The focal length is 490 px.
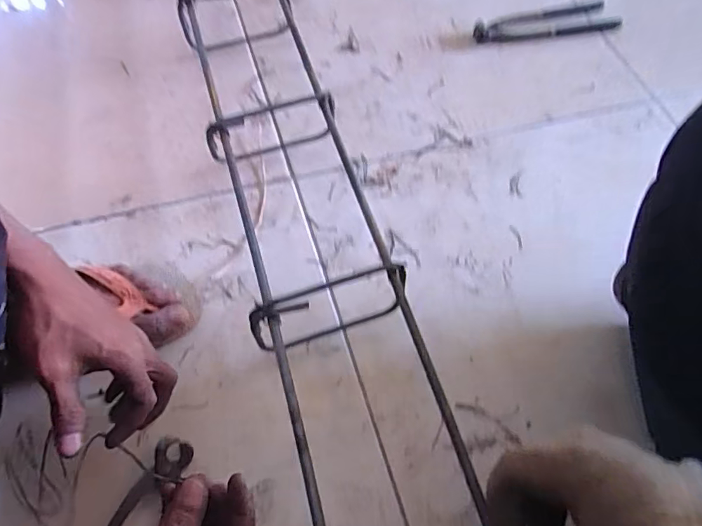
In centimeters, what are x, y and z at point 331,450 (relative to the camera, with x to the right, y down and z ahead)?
(-1.8, 16.8, 43.7)

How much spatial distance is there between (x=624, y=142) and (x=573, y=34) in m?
0.20

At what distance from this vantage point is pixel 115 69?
0.64 m

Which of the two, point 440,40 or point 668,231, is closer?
point 668,231

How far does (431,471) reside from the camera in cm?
43.5

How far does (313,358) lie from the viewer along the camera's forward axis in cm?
47.2

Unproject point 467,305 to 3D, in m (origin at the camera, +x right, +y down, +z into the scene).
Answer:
(0.122, 0.045, 0.522)

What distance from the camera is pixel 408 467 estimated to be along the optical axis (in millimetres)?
436

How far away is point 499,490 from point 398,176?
36.8 centimetres

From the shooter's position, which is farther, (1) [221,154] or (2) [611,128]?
(2) [611,128]

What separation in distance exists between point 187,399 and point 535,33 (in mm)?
664

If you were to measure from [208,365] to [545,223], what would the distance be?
15.70 inches

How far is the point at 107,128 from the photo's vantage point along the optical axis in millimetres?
594

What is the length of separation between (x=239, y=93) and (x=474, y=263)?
1.246 feet

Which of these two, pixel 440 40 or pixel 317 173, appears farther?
pixel 440 40

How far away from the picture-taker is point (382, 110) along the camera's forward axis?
64.2 centimetres

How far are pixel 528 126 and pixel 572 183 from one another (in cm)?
9.5

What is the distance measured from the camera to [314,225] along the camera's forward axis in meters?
0.56

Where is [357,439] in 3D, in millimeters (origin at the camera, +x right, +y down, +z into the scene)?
(6, 160, 445)

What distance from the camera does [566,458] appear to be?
1.043 ft

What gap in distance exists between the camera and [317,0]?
73.5 cm

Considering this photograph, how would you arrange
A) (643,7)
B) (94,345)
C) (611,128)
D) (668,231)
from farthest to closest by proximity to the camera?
(643,7), (611,128), (668,231), (94,345)

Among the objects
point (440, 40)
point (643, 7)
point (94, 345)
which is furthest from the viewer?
point (643, 7)
